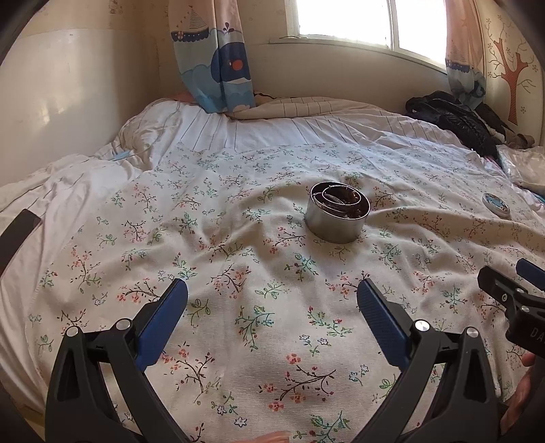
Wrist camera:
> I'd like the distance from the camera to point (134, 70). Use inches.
~26.8 inches.
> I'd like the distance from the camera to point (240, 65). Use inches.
~31.3 inches.
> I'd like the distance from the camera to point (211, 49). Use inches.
~26.8 inches.
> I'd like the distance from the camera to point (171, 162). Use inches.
~21.5 inches.
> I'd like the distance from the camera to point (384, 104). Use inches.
~38.4 inches.
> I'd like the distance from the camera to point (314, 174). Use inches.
~17.4 inches.
